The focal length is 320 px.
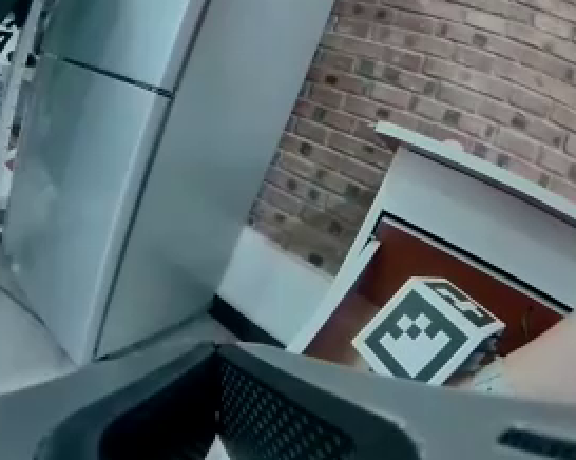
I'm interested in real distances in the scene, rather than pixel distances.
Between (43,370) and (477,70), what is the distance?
1323 millimetres

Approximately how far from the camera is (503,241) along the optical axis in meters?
0.342

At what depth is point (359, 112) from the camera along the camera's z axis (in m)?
0.904

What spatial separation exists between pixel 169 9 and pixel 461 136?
0.766m

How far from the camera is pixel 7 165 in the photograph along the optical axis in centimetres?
65.0

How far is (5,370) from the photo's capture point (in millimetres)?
507

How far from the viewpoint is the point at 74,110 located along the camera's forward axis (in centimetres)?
52.0

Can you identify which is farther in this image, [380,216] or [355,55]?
[355,55]

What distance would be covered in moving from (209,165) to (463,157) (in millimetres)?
515

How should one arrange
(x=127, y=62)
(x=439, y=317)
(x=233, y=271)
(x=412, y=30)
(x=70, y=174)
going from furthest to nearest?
1. (x=233, y=271)
2. (x=412, y=30)
3. (x=70, y=174)
4. (x=127, y=62)
5. (x=439, y=317)

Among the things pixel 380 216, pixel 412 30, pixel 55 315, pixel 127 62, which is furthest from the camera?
pixel 412 30

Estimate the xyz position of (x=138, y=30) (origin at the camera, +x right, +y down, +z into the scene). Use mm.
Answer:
(-243, -343, 437)

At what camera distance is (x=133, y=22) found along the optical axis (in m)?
0.439

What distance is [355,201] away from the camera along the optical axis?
0.941 metres

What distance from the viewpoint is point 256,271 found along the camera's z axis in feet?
3.508

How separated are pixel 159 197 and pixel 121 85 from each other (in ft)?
0.736

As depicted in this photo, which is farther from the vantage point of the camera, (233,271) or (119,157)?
(233,271)

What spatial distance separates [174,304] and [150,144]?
0.528 m

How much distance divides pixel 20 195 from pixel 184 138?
525mm

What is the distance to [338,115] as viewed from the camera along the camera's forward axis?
3.041 ft

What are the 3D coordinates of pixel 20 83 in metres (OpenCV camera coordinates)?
(-0.674, -0.374, 0.574)

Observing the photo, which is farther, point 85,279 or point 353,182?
point 353,182

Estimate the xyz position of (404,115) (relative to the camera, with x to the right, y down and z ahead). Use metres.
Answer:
(0.332, -0.310, 0.860)
